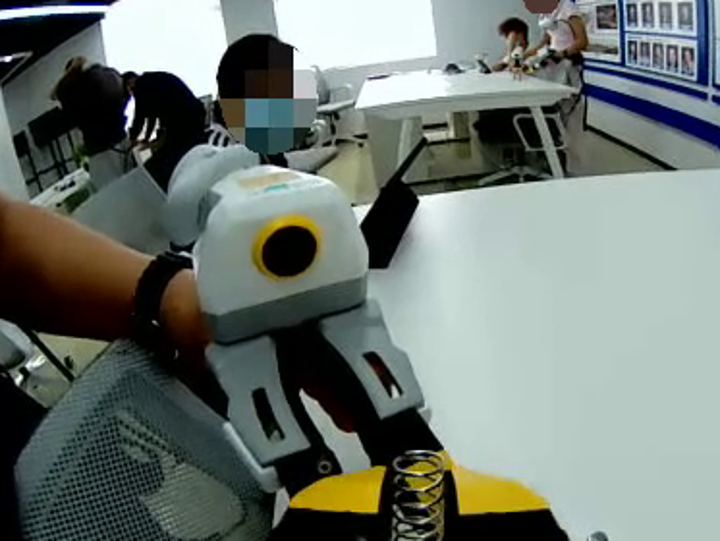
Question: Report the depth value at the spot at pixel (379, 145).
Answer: 8 ft.

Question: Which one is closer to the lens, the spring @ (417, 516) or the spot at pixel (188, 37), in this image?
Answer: The spring @ (417, 516).

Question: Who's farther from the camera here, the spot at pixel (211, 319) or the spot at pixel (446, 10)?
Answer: The spot at pixel (446, 10).

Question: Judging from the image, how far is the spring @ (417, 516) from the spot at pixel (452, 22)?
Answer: 15 ft.

